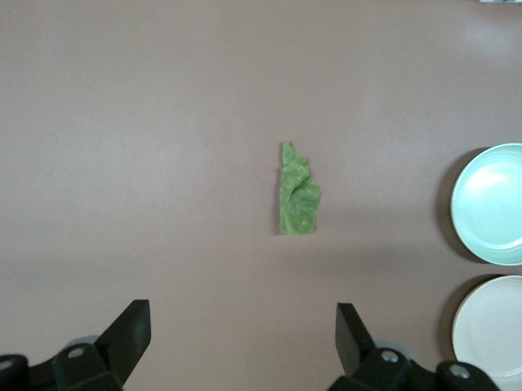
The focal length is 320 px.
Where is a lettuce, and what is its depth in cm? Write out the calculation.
Location: (299, 202)
Edge pixels: (299, 154), (299, 234)
Size in pixels = 234 − 154 = 80 px
Actual size ≈ 12.6 cm
Depth = focal length × actual size / size in pixels = 320 × 12.6 / 80 = 50.4 cm
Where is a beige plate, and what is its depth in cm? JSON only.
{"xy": [494, 327], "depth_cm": 53.1}
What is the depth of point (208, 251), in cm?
51.6
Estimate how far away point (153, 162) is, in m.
0.506
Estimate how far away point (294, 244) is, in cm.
52.2
